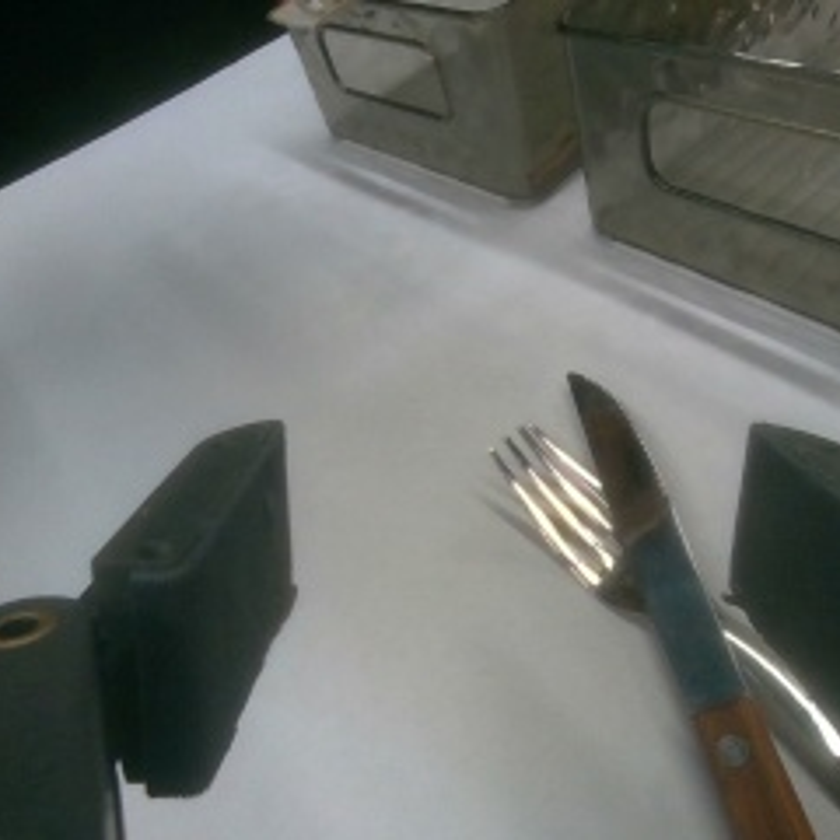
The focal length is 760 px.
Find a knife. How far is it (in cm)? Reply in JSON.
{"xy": [761, 803], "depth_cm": 14.0}
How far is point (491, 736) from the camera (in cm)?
17.1
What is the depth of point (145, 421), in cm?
27.7
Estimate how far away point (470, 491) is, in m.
0.219
